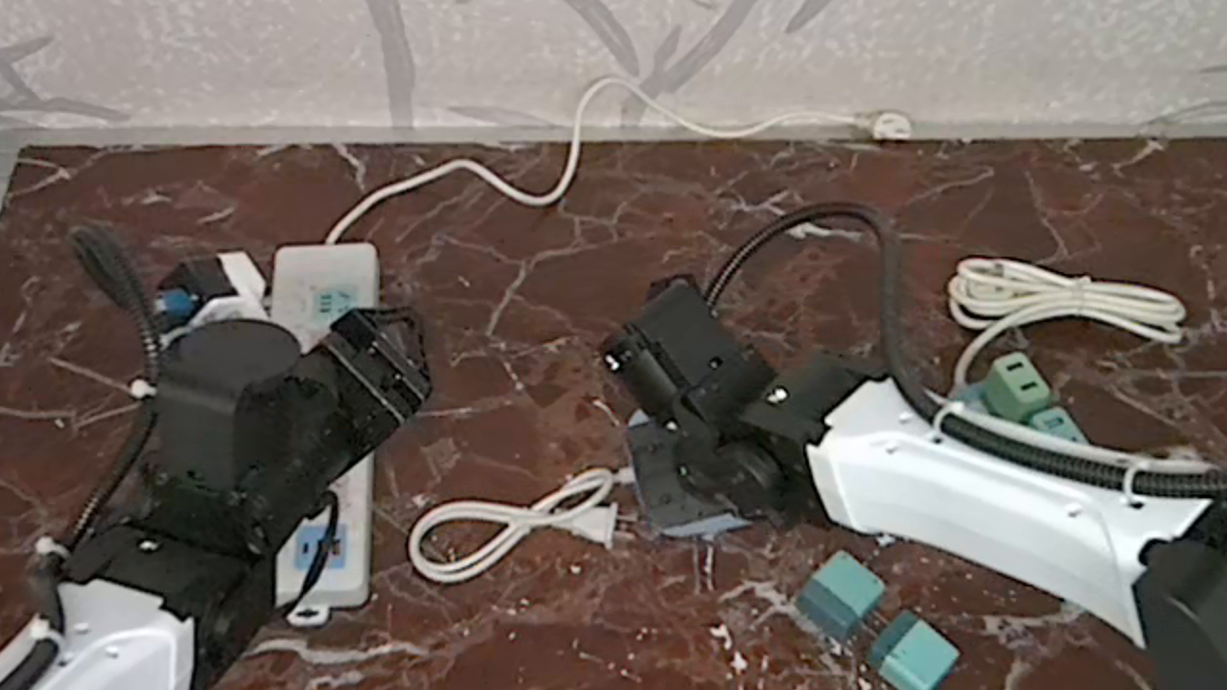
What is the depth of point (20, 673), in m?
0.548
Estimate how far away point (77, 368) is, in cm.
109.4
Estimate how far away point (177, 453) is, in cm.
65.9
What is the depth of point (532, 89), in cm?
125.8
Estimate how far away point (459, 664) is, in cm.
94.2
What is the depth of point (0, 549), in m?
0.995
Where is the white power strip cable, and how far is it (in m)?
(886, 127), 1.258 m
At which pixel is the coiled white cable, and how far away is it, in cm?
(982, 296), 111.2 cm
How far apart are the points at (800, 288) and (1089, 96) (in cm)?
35.7
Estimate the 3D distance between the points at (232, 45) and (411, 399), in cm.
54.6
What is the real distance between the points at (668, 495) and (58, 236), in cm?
61.2
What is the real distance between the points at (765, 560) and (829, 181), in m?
0.379
